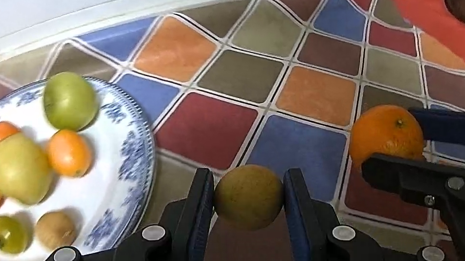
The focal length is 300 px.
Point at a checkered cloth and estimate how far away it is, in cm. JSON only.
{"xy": [300, 91], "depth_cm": 27.7}
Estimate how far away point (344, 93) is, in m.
0.278
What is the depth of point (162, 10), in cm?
29.5
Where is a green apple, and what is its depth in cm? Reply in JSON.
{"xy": [69, 100], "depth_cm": 20.2}
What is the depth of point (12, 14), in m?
0.229
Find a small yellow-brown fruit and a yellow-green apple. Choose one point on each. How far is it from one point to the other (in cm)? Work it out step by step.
Small yellow-brown fruit: at (248, 196), depth: about 11.2 cm
Yellow-green apple: at (18, 169), depth: about 15.1 cm
Gap across the image: about 14.9 cm
Depth gap = 15.1 - 11.2 = 3.9 cm
Total distance = sqrt(gap across the image^2 + depth gap^2) = sqrt(14.9^2 + 3.9^2) = 15.4 cm
